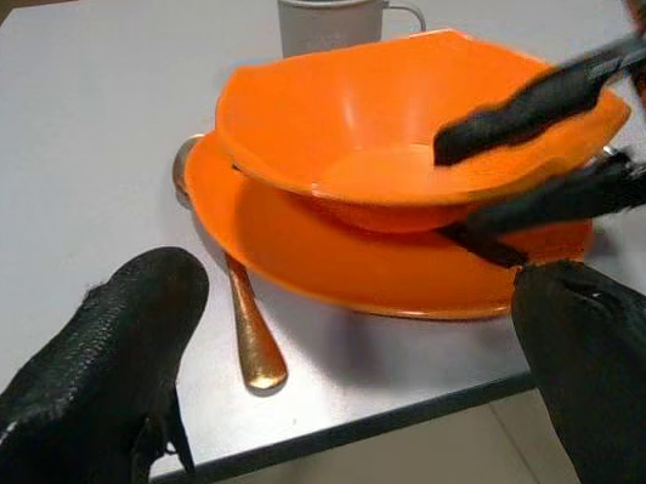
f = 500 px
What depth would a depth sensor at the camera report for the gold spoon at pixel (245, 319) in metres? 0.224 meters
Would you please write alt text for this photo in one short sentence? Black gripper fingers near an orange bowl and plate on a pale table, with a spoon and a grey mug nearby.
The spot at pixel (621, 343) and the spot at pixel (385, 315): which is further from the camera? The spot at pixel (385, 315)
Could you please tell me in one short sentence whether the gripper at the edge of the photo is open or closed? The gripper appears to be open.
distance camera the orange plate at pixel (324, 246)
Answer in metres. 0.248 meters
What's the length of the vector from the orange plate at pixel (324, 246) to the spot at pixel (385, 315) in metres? 0.054 meters
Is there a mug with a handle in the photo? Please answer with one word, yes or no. Yes
